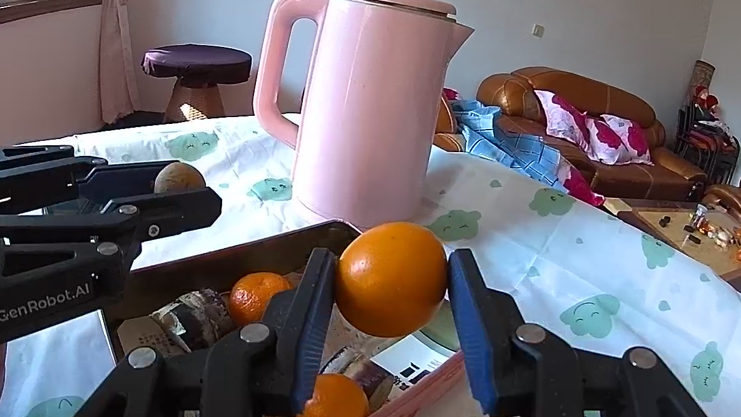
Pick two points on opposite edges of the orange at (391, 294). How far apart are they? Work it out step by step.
Physical size ~ 3.6 cm
Endpoints: (391, 223), (391, 337)
Size in the image = 337 - 223 = 114 px
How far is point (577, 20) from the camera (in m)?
2.71
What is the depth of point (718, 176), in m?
2.76
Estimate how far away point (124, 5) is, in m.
1.66
